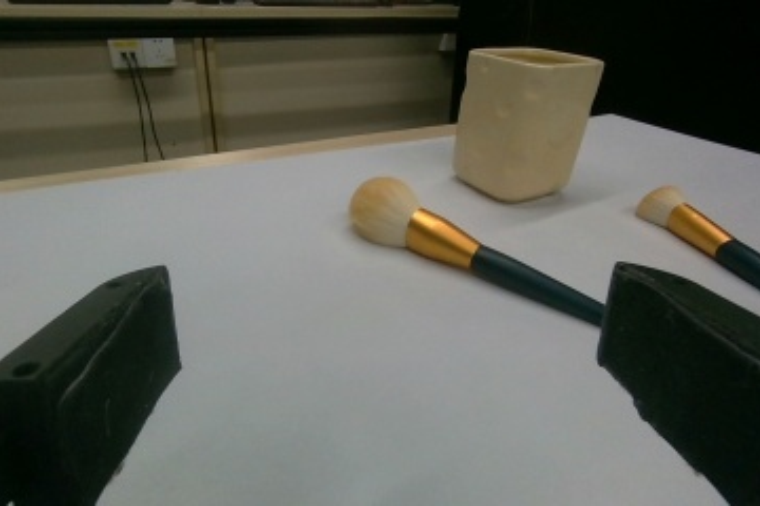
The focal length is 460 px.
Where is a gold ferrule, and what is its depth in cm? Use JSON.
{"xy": [440, 241], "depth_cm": 28.5}
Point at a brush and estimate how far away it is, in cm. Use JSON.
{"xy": [389, 218], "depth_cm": 29.6}
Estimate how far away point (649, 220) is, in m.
0.356
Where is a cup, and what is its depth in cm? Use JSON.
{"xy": [530, 91], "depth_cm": 32.5}
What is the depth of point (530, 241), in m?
0.323
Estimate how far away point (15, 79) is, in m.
1.173
